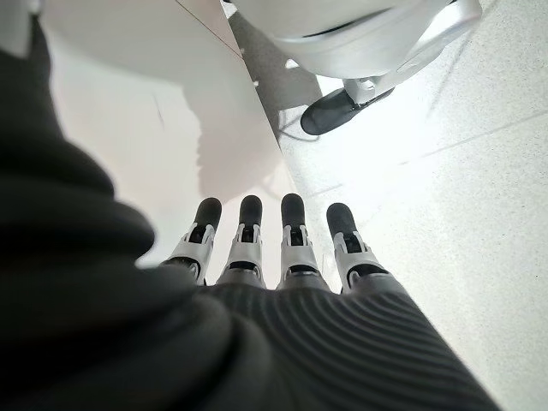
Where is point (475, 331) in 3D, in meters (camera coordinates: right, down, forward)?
(0.524, 0.292, 0.591)

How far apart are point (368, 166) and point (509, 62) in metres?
0.307

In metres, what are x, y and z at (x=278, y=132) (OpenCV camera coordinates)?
(0.063, -0.179, 0.607)

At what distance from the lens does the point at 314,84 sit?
56.1 centimetres

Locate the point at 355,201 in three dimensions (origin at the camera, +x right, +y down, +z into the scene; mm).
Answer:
(242, -14, 599)

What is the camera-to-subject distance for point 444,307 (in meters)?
0.599

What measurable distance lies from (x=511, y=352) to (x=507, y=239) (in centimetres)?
28.4

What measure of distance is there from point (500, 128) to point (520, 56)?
134 mm

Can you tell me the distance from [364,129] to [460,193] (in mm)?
240

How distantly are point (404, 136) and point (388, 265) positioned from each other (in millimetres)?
299

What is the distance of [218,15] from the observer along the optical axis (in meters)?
0.419

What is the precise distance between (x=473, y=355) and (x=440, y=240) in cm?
30.8

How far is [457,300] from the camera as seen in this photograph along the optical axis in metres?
0.587

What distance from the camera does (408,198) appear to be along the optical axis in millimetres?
567

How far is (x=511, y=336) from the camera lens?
570mm

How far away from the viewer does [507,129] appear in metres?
0.491

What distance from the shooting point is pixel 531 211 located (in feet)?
1.671

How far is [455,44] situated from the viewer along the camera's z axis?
0.481 metres
